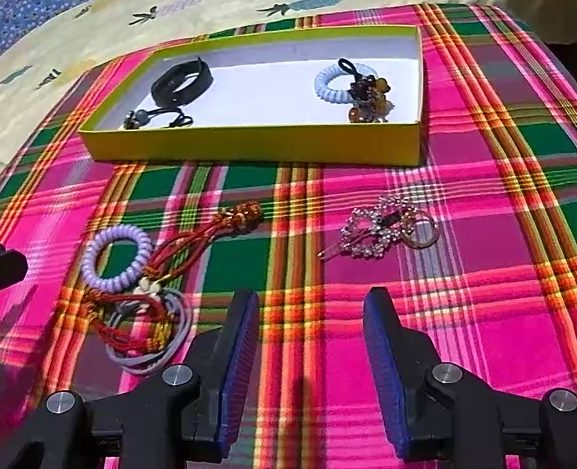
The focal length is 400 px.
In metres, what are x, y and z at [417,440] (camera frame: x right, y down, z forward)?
(0.024, 0.040, 0.066)

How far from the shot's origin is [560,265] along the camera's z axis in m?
0.170

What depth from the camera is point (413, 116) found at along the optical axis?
265 millimetres

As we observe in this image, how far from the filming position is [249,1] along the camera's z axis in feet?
2.467

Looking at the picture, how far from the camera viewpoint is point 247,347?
0.099 m

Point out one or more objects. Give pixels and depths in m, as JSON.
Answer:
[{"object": "cloth", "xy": [504, 283], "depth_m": 0.174}]

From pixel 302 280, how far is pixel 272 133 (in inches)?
3.81

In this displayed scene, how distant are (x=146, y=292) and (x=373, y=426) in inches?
5.21

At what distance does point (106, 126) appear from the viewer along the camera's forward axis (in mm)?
331

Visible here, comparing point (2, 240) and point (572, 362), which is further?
point (2, 240)

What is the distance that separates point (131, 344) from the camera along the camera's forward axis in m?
0.194

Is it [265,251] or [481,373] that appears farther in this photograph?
[265,251]

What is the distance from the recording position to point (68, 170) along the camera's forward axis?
1.068 feet

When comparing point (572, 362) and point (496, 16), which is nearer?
point (572, 362)

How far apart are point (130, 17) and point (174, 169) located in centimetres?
88.1

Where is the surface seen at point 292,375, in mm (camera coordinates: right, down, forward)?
(1, 64, 172)

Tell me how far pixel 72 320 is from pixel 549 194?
300 millimetres

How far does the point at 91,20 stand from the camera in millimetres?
984
